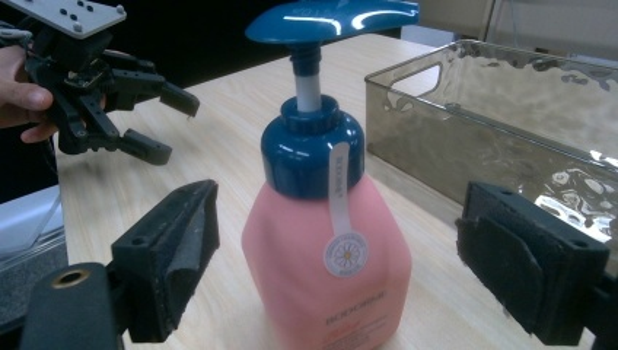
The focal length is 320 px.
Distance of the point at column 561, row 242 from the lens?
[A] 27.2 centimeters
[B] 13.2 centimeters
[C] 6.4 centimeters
[C]
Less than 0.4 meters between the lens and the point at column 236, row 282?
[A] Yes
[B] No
[A]
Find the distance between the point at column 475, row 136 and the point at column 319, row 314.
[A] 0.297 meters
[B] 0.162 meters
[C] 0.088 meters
[B]
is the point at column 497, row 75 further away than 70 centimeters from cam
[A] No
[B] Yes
[A]
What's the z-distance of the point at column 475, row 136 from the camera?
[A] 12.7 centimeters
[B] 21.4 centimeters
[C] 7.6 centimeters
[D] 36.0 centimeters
[B]
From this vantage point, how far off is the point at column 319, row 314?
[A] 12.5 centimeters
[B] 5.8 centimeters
[A]
